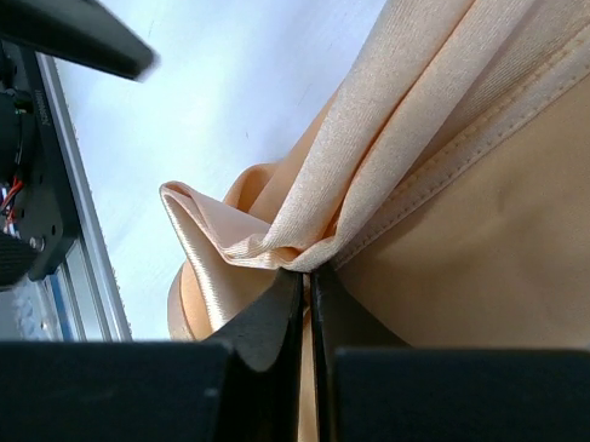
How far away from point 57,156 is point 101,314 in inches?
4.29

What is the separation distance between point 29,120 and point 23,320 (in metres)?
0.144

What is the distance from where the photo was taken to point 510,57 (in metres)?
0.100

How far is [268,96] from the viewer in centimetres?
17.8

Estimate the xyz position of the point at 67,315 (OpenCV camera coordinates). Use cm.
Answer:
(-14.4, 6.0, 30.7)

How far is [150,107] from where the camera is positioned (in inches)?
9.33

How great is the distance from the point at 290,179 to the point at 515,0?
83mm

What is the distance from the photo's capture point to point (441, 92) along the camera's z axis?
10.0 cm

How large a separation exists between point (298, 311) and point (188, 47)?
161mm

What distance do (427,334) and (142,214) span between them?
0.541 ft

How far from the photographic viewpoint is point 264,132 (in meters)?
0.179

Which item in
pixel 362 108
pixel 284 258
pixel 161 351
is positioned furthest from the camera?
pixel 284 258

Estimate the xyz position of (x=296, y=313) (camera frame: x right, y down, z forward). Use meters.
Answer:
(0.000, 0.019, 0.098)

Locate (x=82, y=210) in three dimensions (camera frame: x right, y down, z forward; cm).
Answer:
(-12.8, -0.7, 29.0)

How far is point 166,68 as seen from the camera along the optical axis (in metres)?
0.227

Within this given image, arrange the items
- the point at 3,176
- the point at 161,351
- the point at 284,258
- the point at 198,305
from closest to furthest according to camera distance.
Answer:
the point at 161,351 < the point at 284,258 < the point at 198,305 < the point at 3,176

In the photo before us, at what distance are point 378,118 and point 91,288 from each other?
9.24 inches

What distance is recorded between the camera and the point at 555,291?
108 millimetres

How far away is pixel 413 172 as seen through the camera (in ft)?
0.394

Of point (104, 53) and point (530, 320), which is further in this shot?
point (530, 320)

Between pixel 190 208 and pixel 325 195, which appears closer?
pixel 325 195

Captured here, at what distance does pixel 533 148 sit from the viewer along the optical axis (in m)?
0.105

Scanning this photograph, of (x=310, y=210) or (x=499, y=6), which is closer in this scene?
(x=499, y=6)
